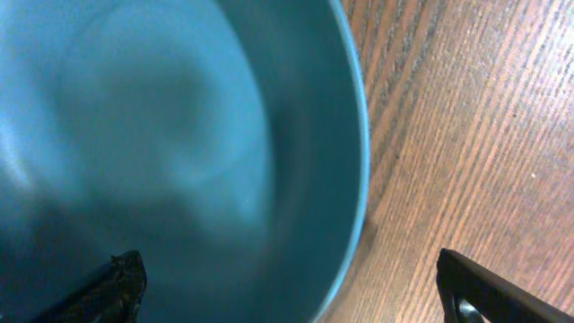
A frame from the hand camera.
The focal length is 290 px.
1. Left or right of the claw is the bowl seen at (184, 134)?
left
2. Could you estimate how far the bowl is from the camera (mm)? Digits only.
139
3. Which way in the onboard image, up or down, gets the tool pointing at the bowl?
up
